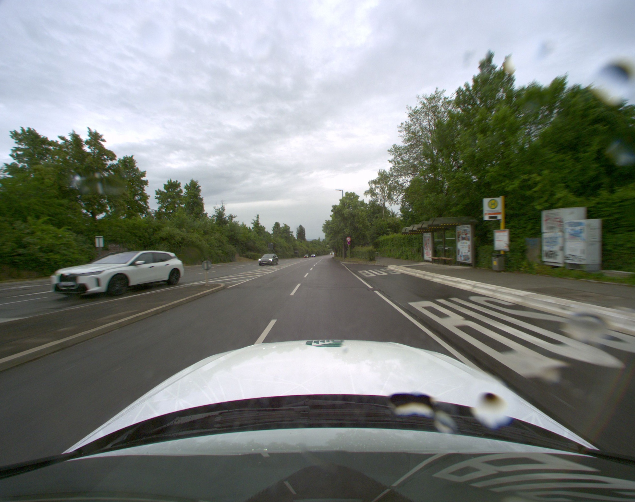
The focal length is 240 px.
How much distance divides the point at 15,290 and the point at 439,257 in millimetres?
22617

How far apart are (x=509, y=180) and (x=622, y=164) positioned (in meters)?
4.51

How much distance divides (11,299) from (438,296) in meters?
14.4

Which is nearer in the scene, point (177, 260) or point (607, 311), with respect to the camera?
point (607, 311)

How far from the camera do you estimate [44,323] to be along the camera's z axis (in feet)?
15.3

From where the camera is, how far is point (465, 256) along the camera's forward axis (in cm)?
1298

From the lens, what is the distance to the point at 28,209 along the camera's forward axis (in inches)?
649

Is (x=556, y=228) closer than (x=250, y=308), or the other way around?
(x=250, y=308)

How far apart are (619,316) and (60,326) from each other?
9.91 m

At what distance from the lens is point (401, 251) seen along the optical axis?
24.5 meters

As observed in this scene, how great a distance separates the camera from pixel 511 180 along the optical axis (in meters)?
10.5

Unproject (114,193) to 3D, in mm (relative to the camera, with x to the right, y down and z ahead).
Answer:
(-19995, -5386, 22893)

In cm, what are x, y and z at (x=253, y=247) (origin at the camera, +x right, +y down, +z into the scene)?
(-1527, -55, 5335)

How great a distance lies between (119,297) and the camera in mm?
8086

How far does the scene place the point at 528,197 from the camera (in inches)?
394

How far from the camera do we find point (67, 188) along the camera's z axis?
2074 centimetres

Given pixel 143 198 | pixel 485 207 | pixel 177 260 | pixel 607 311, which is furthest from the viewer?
pixel 143 198

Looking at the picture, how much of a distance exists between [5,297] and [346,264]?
81.0 ft

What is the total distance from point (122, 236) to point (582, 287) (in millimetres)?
31994

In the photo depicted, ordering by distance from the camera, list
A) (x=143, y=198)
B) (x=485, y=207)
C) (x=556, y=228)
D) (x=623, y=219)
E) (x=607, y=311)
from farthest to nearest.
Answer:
(x=143, y=198) > (x=485, y=207) > (x=556, y=228) > (x=623, y=219) > (x=607, y=311)

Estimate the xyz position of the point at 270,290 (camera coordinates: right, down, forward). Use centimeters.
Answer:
(-200, 157, 929)

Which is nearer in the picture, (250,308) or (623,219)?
(250,308)

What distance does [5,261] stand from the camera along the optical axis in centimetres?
1367
